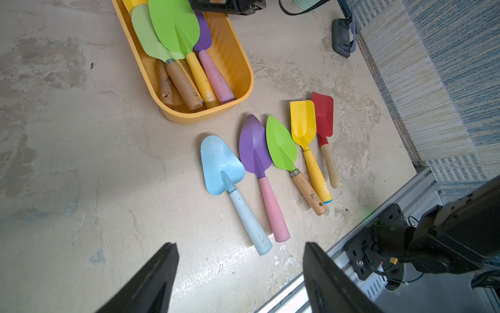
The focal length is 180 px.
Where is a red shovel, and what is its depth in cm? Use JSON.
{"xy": [323, 101], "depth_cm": 40.6}
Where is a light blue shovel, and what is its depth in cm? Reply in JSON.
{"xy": [223, 166], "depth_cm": 29.7}
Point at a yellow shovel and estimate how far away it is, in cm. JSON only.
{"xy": [302, 115], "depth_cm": 37.3}
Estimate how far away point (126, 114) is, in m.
0.27
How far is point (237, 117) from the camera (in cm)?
33.9
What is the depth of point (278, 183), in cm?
34.0
